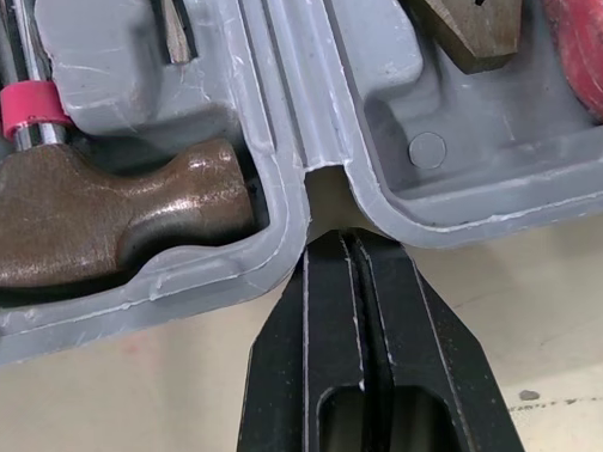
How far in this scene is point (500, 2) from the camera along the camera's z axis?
0.298 ft

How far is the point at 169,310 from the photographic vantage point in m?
0.08

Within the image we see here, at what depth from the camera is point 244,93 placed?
0.09 m

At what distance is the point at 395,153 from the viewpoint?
0.308ft

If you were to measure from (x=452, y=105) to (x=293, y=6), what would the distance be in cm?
3.8

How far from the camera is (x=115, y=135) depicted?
0.09 metres

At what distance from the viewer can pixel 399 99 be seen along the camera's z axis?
96 mm

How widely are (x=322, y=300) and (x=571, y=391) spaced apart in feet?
0.23

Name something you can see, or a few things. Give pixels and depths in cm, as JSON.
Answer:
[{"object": "brown-headed steel hammer", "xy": [85, 217], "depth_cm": 8.5}]

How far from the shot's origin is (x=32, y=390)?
0.10 metres

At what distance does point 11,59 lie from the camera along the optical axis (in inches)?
3.58

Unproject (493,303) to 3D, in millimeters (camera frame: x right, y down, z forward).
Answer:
(43, 17, 104)

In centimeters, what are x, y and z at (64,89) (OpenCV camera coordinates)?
(-4.5, -2.6, 8.8)

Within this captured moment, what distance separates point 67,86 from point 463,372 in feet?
0.28
